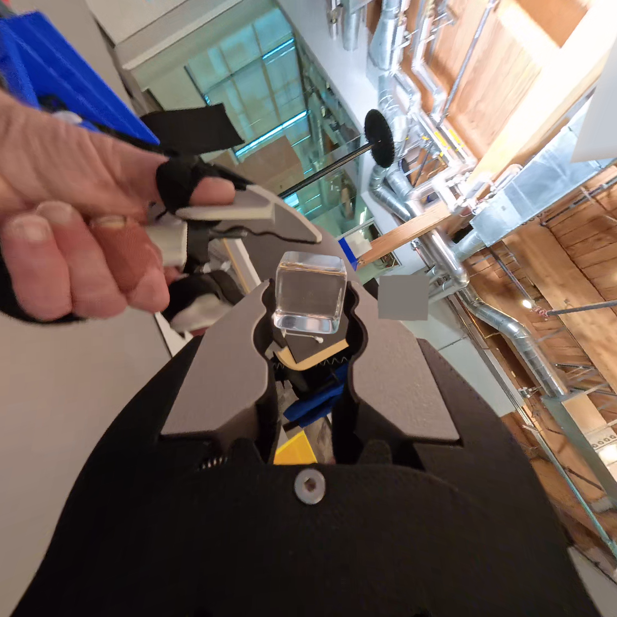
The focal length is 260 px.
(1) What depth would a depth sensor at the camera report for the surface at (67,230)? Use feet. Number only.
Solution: 0.4
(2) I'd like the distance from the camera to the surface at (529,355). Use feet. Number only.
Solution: 9.6
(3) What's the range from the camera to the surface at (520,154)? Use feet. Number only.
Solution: 7.0
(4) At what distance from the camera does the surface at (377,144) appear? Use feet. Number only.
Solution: 6.4
